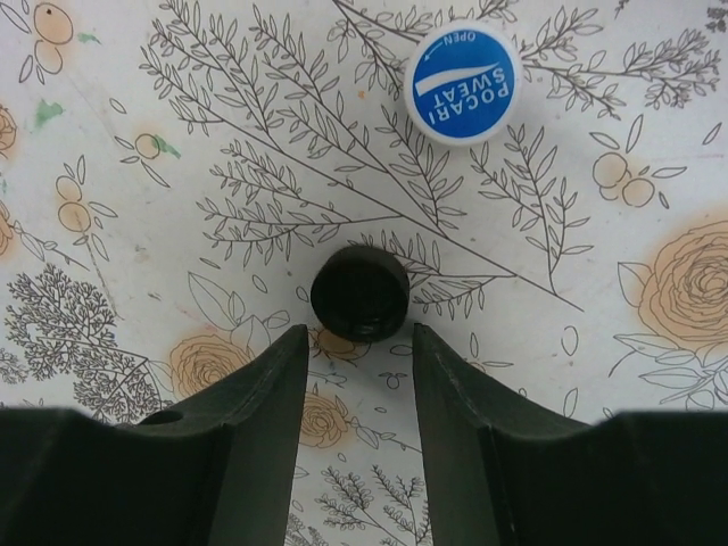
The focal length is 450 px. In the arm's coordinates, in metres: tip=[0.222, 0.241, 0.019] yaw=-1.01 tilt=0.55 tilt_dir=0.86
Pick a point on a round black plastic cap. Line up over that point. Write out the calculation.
Round black plastic cap: pixel (360, 290)
Where the gripper would land: (360, 335)
Error right in the picture ≈ 0.001 m
Error up in the picture ≈ 0.018 m
Picture right, in the arm's axes = (cos(yaw), sin(yaw)) = (cos(-1.01), sin(-1.01)) = (0.532, -0.847)
Picture up, in the arm's axes = (-sin(yaw), cos(yaw)) = (0.847, 0.532)
Move = error right × picture right + error up × picture up = 0.001 × (0.532, -0.847) + 0.018 × (0.847, 0.532) = (0.016, 0.009) m
Target = tip + move = (0.222, 0.241) + (0.016, 0.009) = (0.238, 0.250) m
Distance to move = √(0.016² + 0.009²) = 0.018 m
Lined up before the move (within 0.02 m)? 0.018 < 0.02, so yes
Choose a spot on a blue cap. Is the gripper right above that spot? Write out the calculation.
Blue cap: pixel (463, 74)
Where the gripper would land: (360, 335)
Error right in the picture ≈ 0.028 m
Error up in the picture ≈ 0.080 m
Picture right, in the arm's axes = (cos(yaw), sin(yaw)) = (cos(-1.01), sin(-1.01)) = (0.532, -0.847)
Picture up, in the arm's axes = (-sin(yaw), cos(yaw)) = (0.847, 0.532)
Move = error right × picture right + error up × picture up = 0.028 × (0.532, -0.847) + 0.080 × (0.847, 0.532) = (0.083, 0.019) m
Target = tip + move = (0.222, 0.241) + (0.083, 0.019) = (0.305, 0.260) m
Distance to move = √(0.083² + 0.019²) = 0.085 m
Lined up (within 0.02 m)? 0.085 ≥ 0.02, so no
